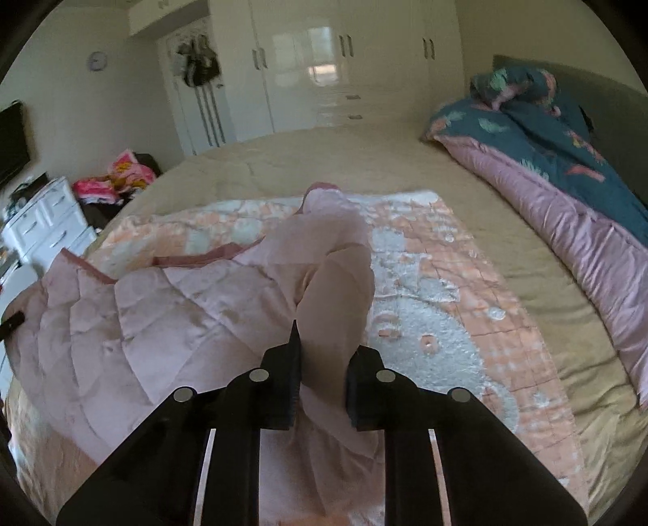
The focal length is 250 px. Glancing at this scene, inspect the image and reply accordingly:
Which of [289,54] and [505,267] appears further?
[289,54]

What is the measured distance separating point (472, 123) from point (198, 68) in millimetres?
2924

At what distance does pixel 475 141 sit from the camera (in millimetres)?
554

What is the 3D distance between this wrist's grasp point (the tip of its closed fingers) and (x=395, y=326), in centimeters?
18.0

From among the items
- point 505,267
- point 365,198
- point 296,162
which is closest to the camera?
point 505,267

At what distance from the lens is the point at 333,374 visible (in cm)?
8.4

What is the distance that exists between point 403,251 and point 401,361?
0.621 feet

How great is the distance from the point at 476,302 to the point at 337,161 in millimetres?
647

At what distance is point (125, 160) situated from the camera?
1.529m

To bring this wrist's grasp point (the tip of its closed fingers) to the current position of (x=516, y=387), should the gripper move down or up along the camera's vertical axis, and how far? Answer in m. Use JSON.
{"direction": "down", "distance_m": 0.096}

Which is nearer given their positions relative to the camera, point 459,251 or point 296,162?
point 459,251

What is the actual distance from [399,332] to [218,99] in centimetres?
311.6

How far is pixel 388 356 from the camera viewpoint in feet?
0.833

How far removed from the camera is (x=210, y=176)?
2.841ft

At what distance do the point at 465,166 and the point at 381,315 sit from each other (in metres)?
0.642

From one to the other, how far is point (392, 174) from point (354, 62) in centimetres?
189.0

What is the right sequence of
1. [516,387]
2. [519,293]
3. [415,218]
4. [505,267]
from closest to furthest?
[516,387] → [519,293] → [505,267] → [415,218]

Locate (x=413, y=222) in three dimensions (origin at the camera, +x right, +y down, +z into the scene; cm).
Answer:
(17.2, -8.1, 44.2)

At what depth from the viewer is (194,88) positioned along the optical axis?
2128mm

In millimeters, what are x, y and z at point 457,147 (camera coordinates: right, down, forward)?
(436, -384, 652)

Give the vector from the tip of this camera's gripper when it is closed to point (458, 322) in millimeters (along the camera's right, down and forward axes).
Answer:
(168, 33, 140)

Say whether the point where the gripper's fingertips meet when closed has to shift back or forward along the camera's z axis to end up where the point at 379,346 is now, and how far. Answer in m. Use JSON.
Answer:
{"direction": "forward", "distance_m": 0.137}

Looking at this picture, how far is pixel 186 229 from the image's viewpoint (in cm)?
51.9

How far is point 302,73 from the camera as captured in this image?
1.762m

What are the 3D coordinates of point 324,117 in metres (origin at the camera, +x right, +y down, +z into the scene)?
(0.020, -1.406, 2.052)

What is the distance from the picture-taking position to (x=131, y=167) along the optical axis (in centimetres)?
152.3

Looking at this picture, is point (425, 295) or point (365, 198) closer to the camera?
point (425, 295)
